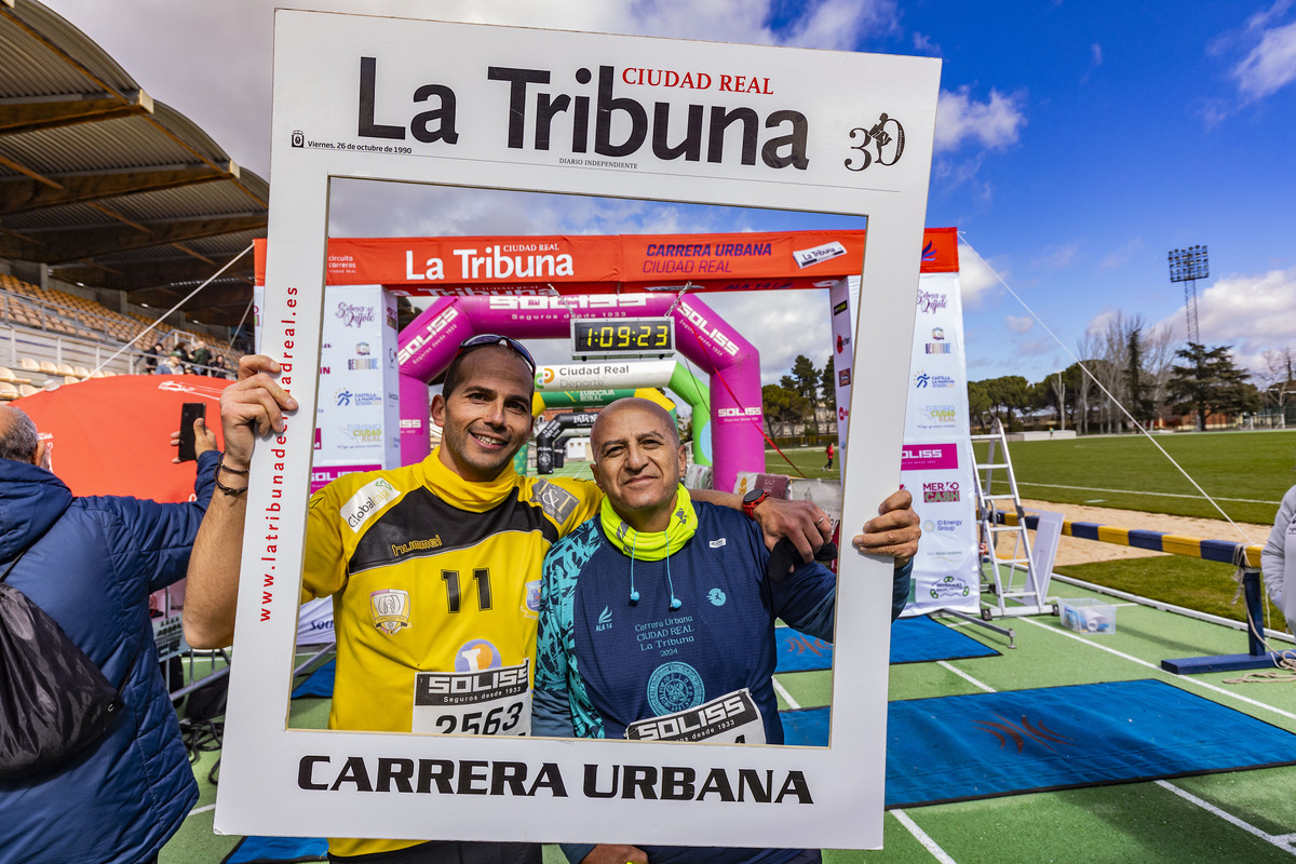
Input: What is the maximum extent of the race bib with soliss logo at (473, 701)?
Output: Looks like 19cm.
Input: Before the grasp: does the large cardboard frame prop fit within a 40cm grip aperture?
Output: No
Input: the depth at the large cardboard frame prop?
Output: I'd say 86cm.
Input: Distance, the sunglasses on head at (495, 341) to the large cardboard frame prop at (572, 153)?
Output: roughly 47cm
